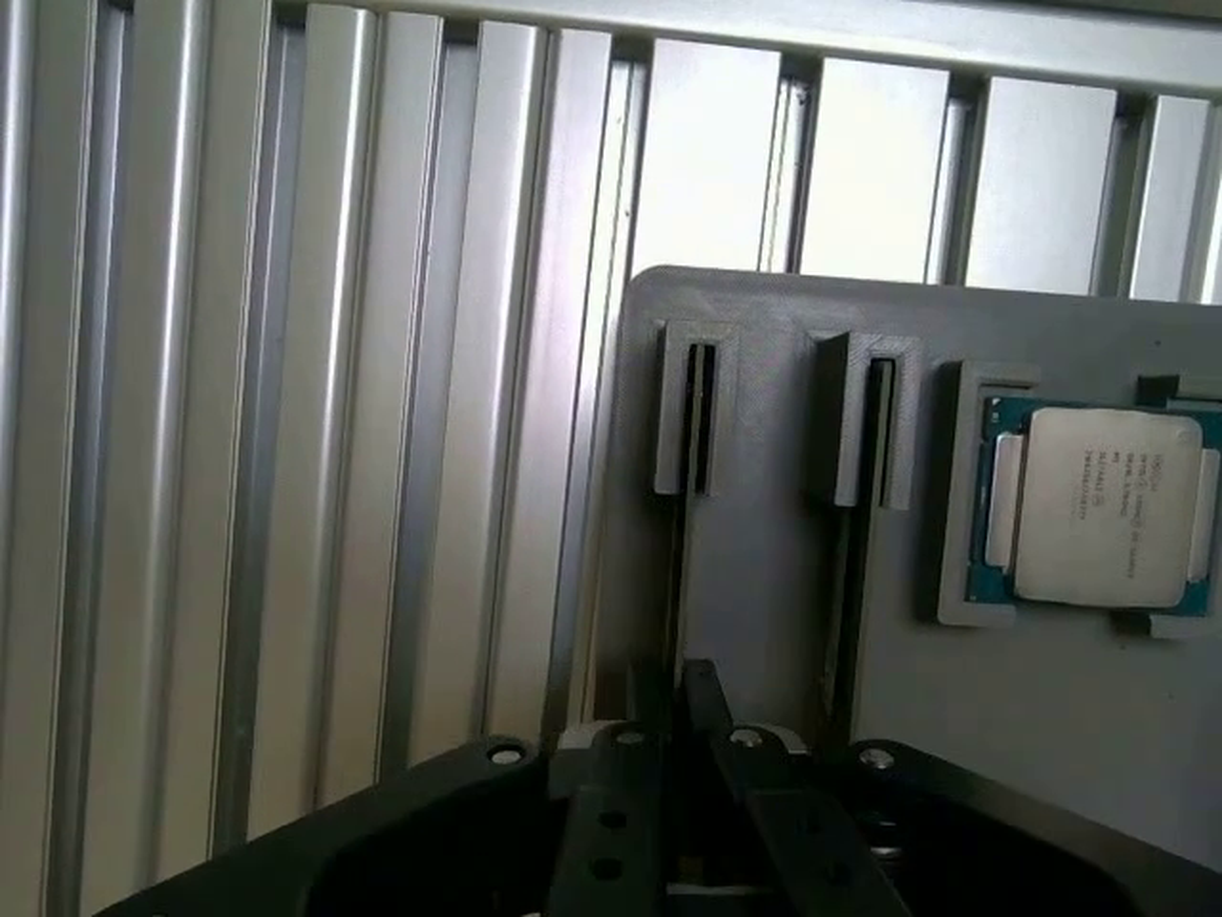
Edge to edge, the processor chip seen at (1110, 476) spans 3.8 centimeters.
